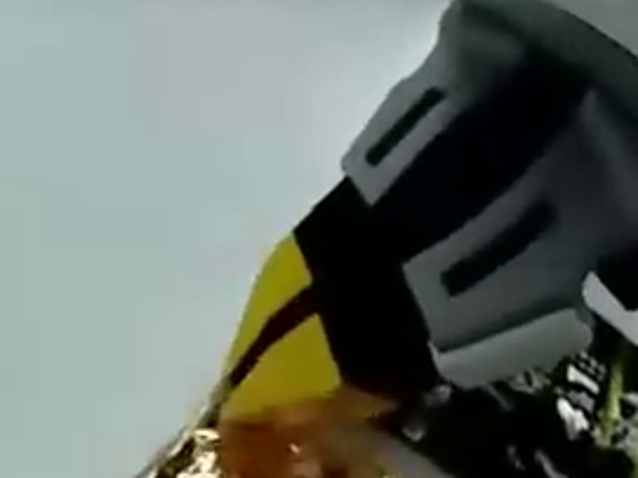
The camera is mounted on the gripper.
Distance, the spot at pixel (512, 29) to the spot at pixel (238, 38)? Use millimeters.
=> It's about 340 mm.
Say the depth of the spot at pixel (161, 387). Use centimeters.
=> Its depth is about 14.5 cm.
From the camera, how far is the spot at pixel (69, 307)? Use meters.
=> 0.161 m from the camera.
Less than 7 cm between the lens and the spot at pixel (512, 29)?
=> Nope
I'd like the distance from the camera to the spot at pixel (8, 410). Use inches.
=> I'd estimate 4.9 in.
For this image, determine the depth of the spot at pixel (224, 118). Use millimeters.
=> Maybe 283 mm.
